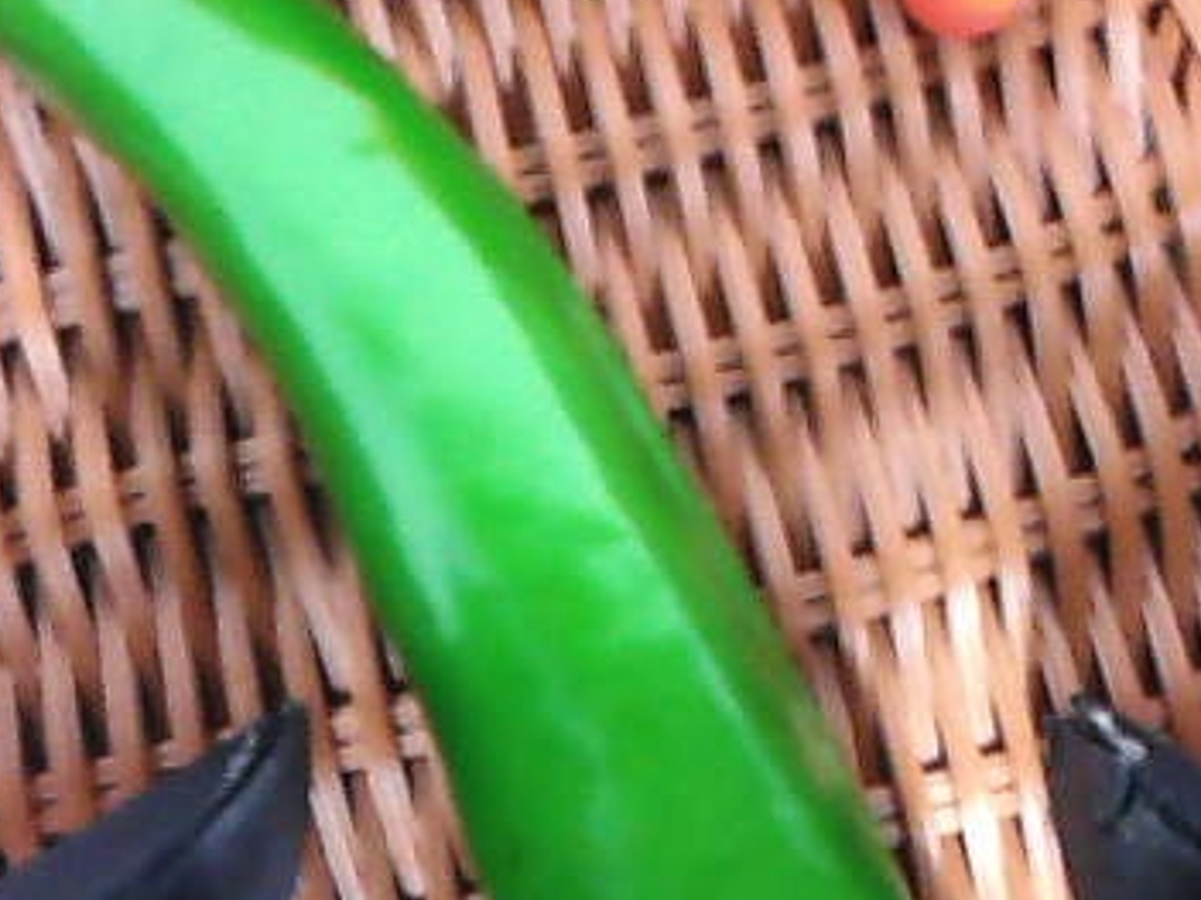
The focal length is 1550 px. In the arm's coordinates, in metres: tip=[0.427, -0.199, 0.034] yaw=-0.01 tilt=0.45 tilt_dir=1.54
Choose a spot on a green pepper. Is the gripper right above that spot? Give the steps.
Green pepper: at (491, 508)
Where the gripper would land: (685, 754)
Gap right in the picture: about -0.014 m
Gap up in the picture: about 0.020 m
Picture right, in the arm's axes = (cos(yaw), sin(yaw)) = (cos(-0.01), sin(-0.01)) = (1.000, -0.010)
Picture up, in the arm's axes = (-sin(yaw), cos(yaw)) = (0.010, 1.000)
Move = gap right * picture right + gap up * picture up = -0.014 * (1.000, -0.010) + 0.020 * (0.010, 1.000) = (-0.014, 0.020) m
New position = tip + move = (0.427, -0.199) + (-0.014, 0.020) = (0.413, -0.179) m
Length of the move = sqrt((-0.014)^2 + 0.020^2) = 0.024 m
Lined up (within 0.02 m)? 0.024 >= 0.02, so no
